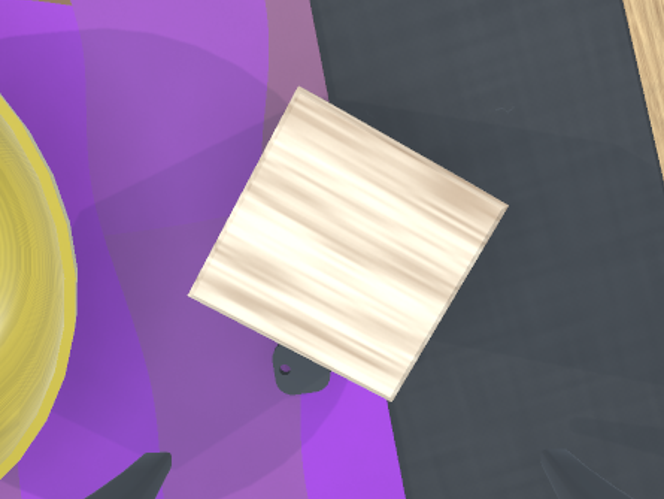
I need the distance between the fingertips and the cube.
2.1 in

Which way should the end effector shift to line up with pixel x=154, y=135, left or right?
Left

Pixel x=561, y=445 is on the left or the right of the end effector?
Right

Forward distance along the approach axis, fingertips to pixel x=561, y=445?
3.0 in

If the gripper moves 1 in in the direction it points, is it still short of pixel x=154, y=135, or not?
Yep

